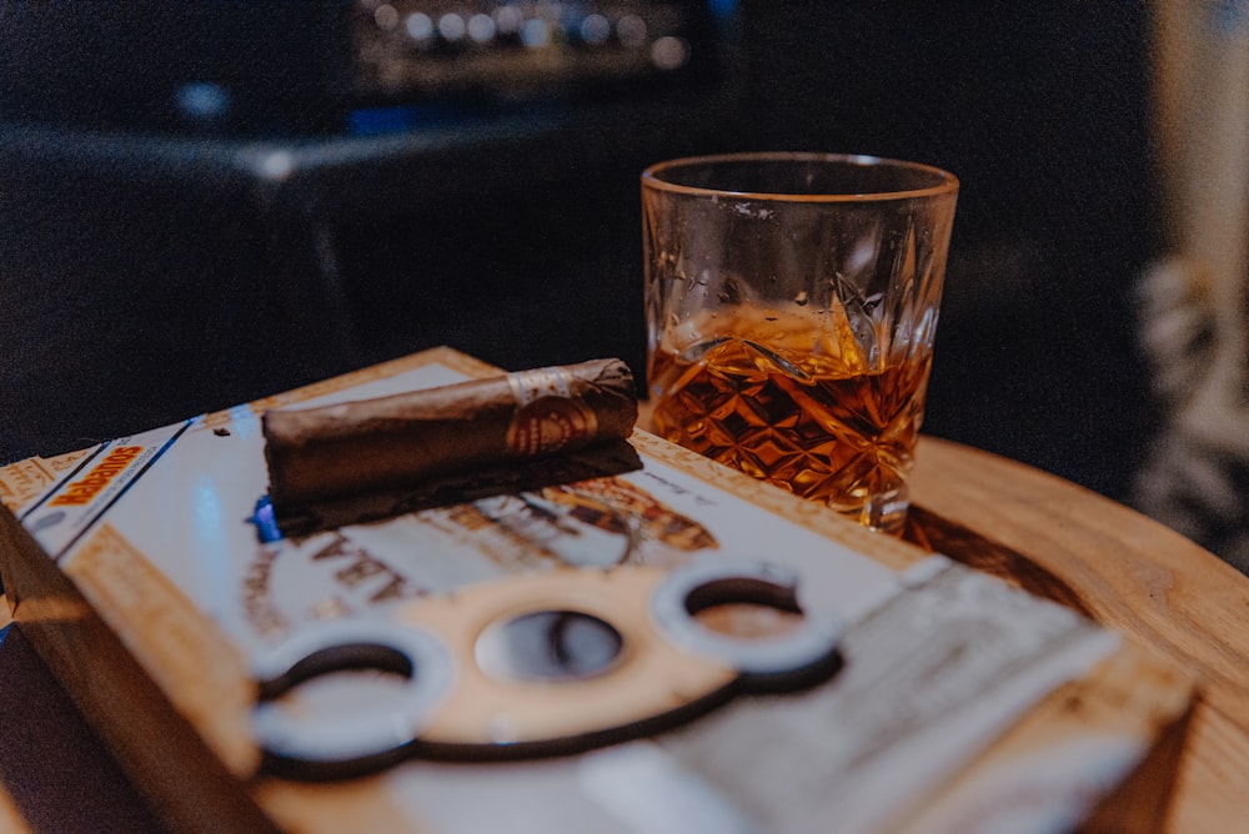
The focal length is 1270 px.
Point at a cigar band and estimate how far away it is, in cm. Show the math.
Location: (547, 413)
Opposite edges: (517, 371), (571, 445)
Size in pixels = √((571 - 517)² + (445 - 371)²) = 92 px
Physical size ≈ 2.0 cm
Distance = focal length · physical size / size in pixels = 1270 · 2.0 / 92 = 27.6 cm
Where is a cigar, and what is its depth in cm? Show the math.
Location: (445, 431)
Opposite edges: (265, 461), (636, 397)
Size in pixels = √((636 - 265)² + (461 - 397)²) = 376 px
Physical size ≈ 8.2 cm
Distance = focal length · physical size / size in pixels = 1270 · 8.2 / 376 = 27.7 cm
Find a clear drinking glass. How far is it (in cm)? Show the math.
Location: (796, 317)
Opposite edges: (762, 156), (841, 512)
Size in pixels = √((841 - 762)² + (512 - 156)²) = 365 px
Physical size ≈ 9.3 cm
Distance = focal length · physical size / size in pixels = 1270 · 9.3 / 365 = 32.4 cm
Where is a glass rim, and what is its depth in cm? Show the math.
Location: (802, 156)
Opposite edges: (642, 174), (957, 181)
Size in pixels = √((957 - 642)² + (181 - 174)²) = 315 px
Physical size ≈ 8.5 cm
Distance = focal length · physical size / size in pixels = 1270 · 8.5 / 315 = 34.3 cm
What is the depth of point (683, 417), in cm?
33.8
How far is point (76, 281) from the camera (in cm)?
35.8
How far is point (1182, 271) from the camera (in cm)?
44.0
